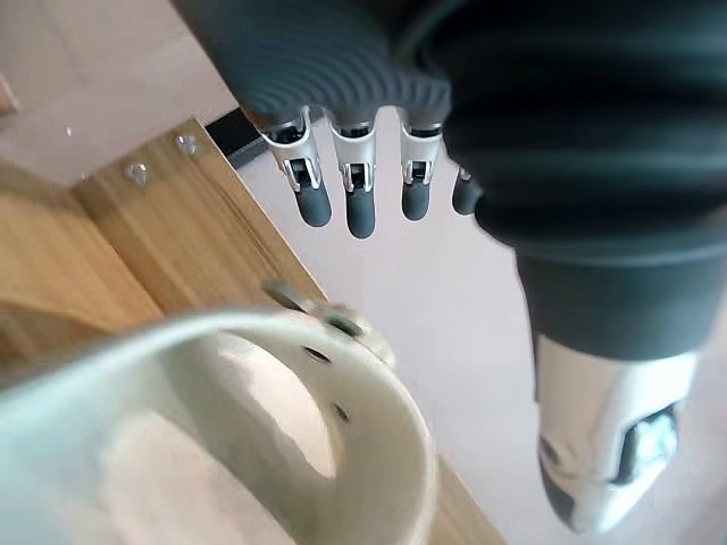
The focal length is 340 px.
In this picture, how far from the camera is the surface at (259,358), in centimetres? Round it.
14 centimetres
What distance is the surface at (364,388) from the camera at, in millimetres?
136 millimetres
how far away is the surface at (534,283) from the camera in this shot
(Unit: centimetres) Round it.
6 centimetres
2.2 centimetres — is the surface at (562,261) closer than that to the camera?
no
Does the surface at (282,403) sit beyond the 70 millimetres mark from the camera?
yes
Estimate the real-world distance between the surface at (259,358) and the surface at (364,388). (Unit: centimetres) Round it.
5 centimetres
